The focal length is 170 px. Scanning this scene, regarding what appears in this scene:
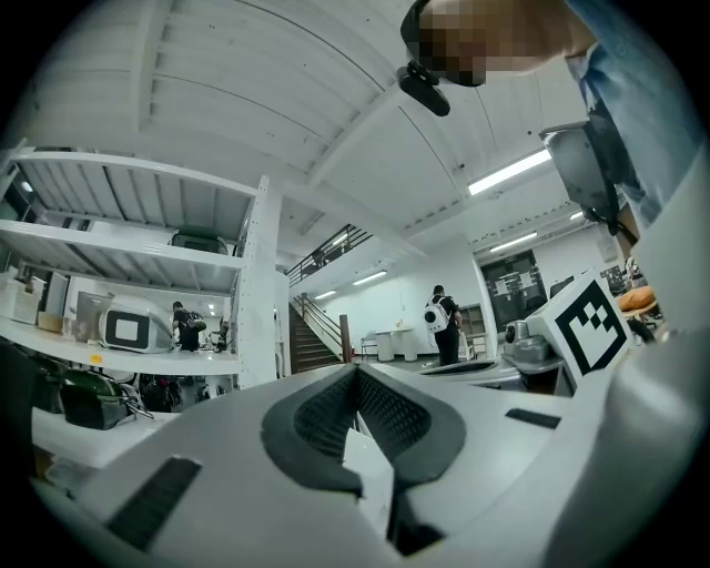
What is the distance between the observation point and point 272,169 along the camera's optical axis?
4.642 ft

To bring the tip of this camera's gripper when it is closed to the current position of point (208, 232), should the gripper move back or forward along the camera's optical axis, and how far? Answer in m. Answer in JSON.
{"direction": "forward", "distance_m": 0.584}

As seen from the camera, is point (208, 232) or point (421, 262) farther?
point (421, 262)

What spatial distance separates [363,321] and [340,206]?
3370 mm

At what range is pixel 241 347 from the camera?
0.541m

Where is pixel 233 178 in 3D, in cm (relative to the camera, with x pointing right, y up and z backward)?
(-125.6, 110.6, -133.8)

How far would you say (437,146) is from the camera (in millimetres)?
1427

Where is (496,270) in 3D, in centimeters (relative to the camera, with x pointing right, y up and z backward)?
(463.1, 46.5, -450.4)

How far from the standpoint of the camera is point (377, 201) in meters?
2.282

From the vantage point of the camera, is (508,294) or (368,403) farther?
(508,294)

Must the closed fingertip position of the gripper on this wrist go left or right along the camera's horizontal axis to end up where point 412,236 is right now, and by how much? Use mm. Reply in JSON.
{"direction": "right", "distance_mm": 1037}

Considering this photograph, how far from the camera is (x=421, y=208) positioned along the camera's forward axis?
8.052 feet

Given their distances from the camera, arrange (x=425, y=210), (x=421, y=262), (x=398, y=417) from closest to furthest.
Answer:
(x=398, y=417), (x=425, y=210), (x=421, y=262)

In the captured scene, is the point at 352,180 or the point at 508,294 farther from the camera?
the point at 508,294

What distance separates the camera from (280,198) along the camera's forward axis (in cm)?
136.1

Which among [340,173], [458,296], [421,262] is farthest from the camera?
[421,262]

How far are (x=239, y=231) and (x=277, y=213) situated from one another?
1.296 feet

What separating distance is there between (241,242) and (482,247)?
479.5 centimetres

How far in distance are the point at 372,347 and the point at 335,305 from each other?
1.854 metres

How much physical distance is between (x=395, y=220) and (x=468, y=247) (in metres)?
1.958

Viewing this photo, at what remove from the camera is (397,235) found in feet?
9.298

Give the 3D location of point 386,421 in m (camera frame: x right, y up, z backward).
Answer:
(0.017, -0.074, -0.074)

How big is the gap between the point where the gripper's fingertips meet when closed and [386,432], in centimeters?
4.7

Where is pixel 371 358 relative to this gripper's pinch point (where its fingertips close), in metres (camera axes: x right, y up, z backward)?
(0.426, -1.925, -4.089)

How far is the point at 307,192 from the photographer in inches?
65.79

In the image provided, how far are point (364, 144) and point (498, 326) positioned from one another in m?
5.969

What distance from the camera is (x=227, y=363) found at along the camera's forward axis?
0.491 m
